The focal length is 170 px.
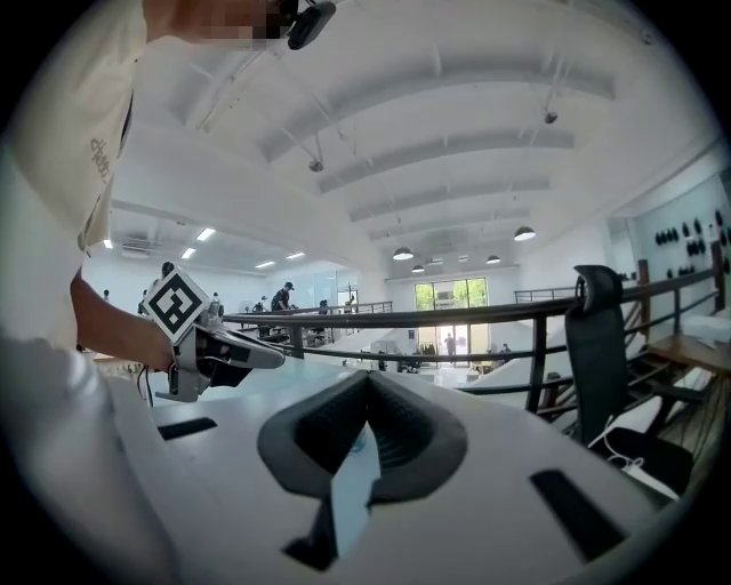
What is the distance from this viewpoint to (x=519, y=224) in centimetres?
458.0

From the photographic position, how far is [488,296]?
5674 mm

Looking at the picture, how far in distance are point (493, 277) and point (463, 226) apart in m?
2.364

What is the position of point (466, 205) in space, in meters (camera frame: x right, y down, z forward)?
(2.806, -2.401, 4.215)

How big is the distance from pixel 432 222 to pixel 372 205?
2067 millimetres

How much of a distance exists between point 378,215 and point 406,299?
349.0 centimetres

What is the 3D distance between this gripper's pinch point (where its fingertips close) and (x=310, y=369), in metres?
0.892

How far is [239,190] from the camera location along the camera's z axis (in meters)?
2.125

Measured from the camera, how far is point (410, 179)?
3.472 m

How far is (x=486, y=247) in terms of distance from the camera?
5.780 meters

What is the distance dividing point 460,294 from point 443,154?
16.021 ft

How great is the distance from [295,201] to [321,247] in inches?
47.09

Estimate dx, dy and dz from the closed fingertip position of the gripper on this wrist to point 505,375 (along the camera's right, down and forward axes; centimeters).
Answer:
(170.8, 100.2, 156.1)

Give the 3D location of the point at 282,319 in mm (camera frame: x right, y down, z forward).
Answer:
(-606, 211, 1157)

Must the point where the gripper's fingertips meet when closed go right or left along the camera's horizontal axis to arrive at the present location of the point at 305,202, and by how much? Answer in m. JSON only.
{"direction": "left", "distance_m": 1.355}

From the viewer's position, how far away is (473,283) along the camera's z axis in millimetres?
5890

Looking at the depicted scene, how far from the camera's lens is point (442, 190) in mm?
3806

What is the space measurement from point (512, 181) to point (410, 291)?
4.844 m

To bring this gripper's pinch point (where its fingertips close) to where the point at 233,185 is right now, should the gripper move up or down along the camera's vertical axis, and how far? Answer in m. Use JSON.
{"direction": "up", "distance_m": 1.661}

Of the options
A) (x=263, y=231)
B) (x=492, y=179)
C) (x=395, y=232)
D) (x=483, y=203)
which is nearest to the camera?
(x=263, y=231)

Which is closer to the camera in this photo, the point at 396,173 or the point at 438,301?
the point at 396,173

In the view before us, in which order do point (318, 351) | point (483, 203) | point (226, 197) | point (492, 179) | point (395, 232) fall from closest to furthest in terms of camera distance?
1. point (318, 351)
2. point (226, 197)
3. point (492, 179)
4. point (483, 203)
5. point (395, 232)

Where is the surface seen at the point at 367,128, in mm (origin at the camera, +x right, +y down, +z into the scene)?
(-2, -2525, 2122)

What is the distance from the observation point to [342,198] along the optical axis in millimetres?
4100

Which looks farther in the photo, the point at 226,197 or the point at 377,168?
the point at 377,168

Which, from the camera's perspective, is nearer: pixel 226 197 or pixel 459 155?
pixel 226 197

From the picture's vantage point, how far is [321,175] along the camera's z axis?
125.29 inches
